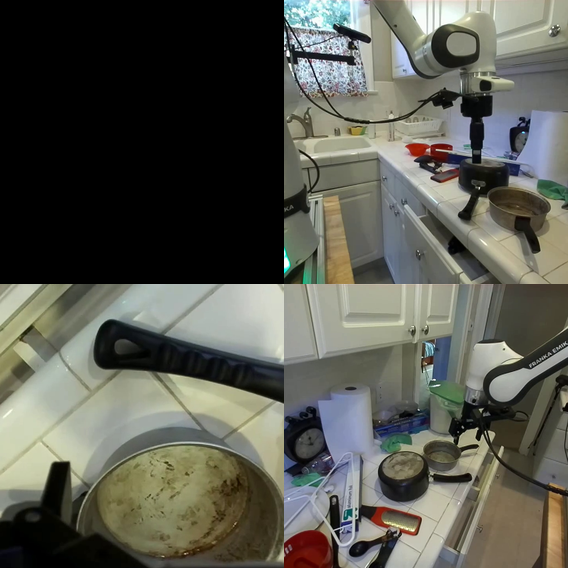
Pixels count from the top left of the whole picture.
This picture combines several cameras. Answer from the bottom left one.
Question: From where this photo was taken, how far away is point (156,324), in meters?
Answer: That's 0.310 m.

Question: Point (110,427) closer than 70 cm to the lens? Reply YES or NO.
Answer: YES

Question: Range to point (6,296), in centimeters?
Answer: That's 34.9 cm.

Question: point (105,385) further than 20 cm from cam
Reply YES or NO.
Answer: YES

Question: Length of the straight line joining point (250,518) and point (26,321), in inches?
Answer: They're about 11.4 in apart.

